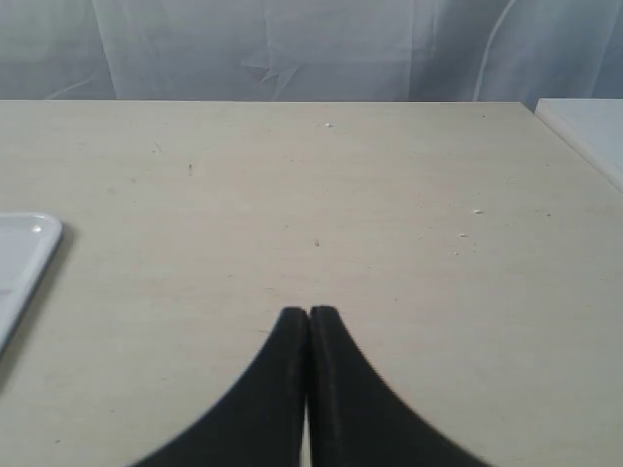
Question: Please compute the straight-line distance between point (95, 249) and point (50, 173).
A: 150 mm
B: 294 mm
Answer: A: 150 mm

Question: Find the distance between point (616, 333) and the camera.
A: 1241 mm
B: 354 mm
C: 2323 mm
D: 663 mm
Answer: B: 354 mm

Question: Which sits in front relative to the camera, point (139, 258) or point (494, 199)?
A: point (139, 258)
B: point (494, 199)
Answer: A: point (139, 258)

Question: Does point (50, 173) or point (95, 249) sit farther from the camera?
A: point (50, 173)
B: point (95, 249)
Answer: A: point (50, 173)

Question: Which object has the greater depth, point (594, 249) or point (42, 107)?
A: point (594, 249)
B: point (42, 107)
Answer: B: point (42, 107)

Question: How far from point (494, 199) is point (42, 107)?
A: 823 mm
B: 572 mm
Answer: B: 572 mm

